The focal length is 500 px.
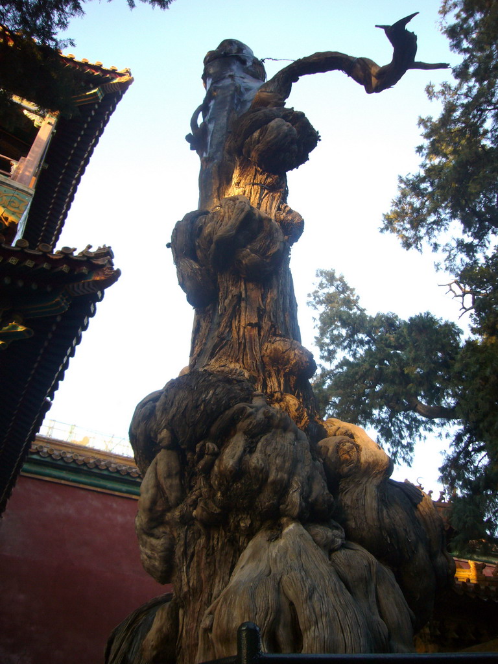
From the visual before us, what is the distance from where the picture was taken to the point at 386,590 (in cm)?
210

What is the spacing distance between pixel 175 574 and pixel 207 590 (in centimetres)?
24

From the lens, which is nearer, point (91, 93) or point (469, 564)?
point (91, 93)

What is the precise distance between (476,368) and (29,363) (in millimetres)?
6236

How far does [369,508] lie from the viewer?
2355 mm

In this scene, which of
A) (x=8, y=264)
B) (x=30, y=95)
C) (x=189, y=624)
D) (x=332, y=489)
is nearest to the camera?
(x=189, y=624)

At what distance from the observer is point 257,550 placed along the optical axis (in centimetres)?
204

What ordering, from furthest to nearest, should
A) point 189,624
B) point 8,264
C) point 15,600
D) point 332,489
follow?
point 15,600 → point 8,264 → point 332,489 → point 189,624

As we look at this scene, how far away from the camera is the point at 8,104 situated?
3115 mm

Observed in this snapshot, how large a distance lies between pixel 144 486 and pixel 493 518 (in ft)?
22.5

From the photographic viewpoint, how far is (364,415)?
1011 cm

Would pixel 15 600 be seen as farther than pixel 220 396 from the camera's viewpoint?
Yes

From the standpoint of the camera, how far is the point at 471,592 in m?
5.38

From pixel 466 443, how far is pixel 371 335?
338cm

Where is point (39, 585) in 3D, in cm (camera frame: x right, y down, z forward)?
(-300, 363, 721)

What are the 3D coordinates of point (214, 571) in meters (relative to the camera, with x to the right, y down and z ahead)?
(-0.14, 1.02, 2.14)

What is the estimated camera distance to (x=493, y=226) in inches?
368

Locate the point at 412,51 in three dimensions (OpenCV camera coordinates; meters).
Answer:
(1.26, -2.17, 3.89)

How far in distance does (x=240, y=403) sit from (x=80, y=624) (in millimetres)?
6604

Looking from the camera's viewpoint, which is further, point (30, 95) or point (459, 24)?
point (459, 24)

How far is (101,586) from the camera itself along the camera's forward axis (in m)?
7.58

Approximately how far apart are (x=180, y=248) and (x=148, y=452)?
1.29 meters

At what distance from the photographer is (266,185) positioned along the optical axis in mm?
3588
